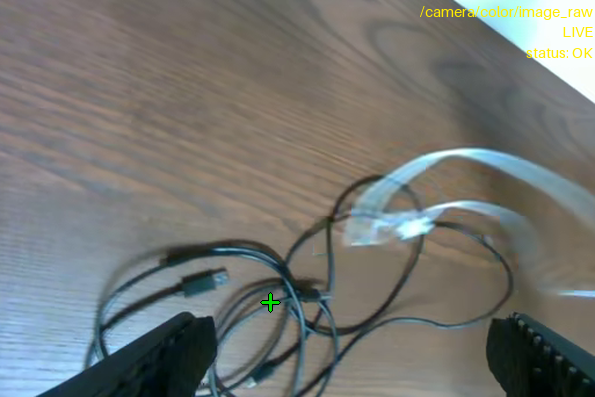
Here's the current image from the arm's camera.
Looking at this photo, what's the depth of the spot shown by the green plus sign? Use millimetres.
~363mm.

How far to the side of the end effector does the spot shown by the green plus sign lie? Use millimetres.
80mm to the left.

